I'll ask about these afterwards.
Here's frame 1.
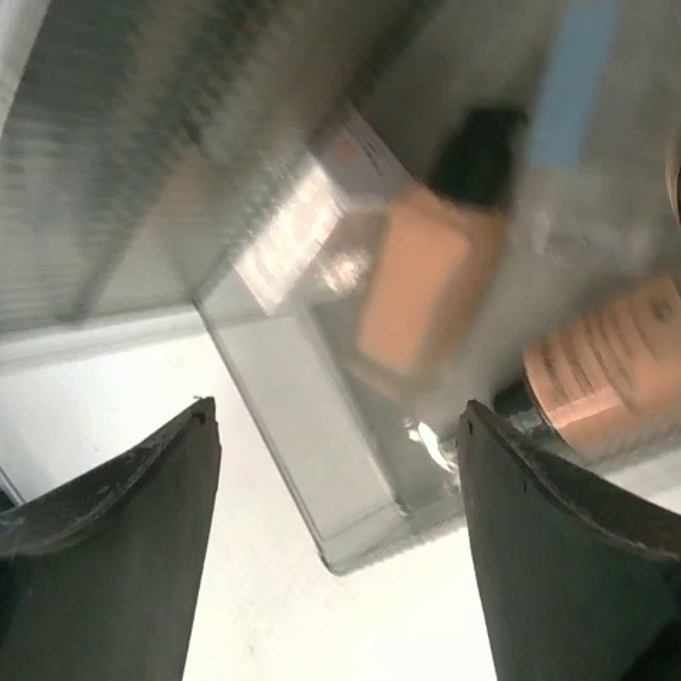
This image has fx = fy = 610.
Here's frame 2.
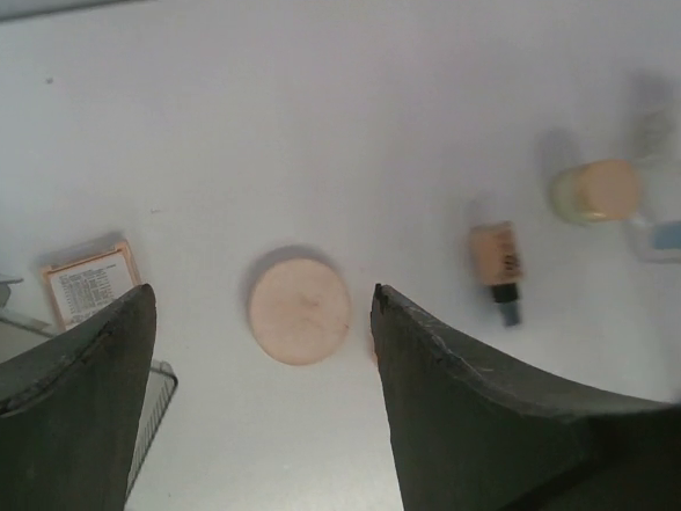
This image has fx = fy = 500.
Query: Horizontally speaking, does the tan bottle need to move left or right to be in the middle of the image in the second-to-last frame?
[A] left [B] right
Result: A
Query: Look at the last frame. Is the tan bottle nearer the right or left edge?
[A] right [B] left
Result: A
